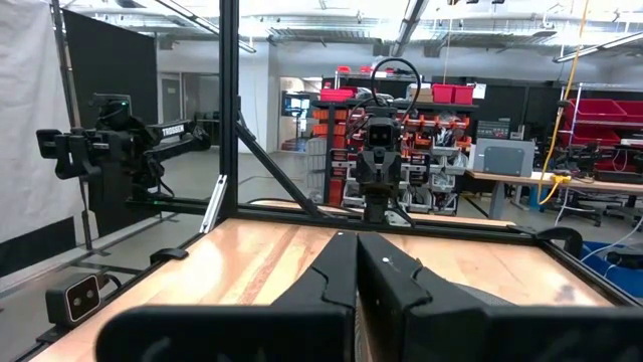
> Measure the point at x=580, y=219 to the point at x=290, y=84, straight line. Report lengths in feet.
13.1
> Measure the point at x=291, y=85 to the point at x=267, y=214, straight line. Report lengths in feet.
14.3
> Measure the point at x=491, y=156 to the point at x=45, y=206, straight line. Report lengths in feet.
9.5
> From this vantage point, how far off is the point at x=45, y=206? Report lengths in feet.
6.9
